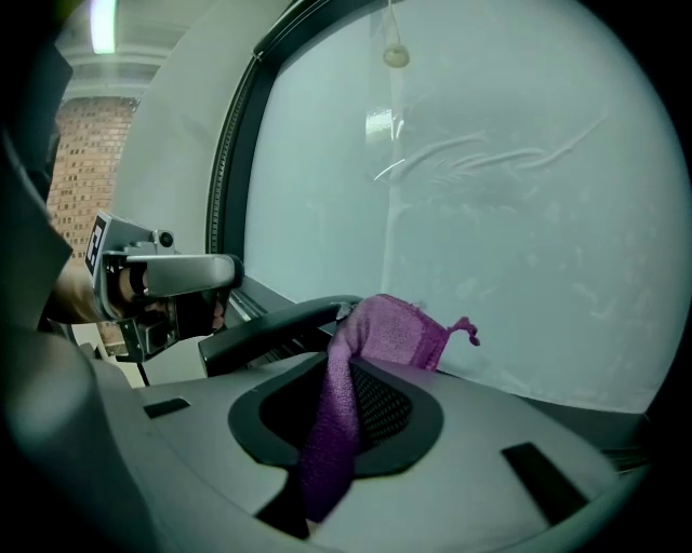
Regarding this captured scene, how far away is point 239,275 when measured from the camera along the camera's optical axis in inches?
4.43

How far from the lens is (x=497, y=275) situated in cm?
10.1

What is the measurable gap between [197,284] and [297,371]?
0.098 m

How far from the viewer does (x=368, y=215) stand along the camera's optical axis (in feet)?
0.548

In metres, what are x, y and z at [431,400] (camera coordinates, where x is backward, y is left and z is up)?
(-0.053, -0.035, -0.051)

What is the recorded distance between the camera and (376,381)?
74 millimetres

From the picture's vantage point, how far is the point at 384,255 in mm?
161

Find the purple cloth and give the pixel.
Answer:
(395,331)

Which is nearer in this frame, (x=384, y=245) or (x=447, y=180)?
(x=447, y=180)

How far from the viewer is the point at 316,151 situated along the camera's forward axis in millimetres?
205

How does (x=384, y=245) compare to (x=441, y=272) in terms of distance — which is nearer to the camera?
(x=441, y=272)

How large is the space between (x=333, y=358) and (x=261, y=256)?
0.312 m

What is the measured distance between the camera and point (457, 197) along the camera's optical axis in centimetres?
11.3

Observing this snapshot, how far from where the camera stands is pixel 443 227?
0.124 meters

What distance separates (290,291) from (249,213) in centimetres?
25.5

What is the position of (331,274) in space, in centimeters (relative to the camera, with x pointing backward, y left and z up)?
(-20.8, 2.0, 0.1)

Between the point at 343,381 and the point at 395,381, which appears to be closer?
the point at 395,381

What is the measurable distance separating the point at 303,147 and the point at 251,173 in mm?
227
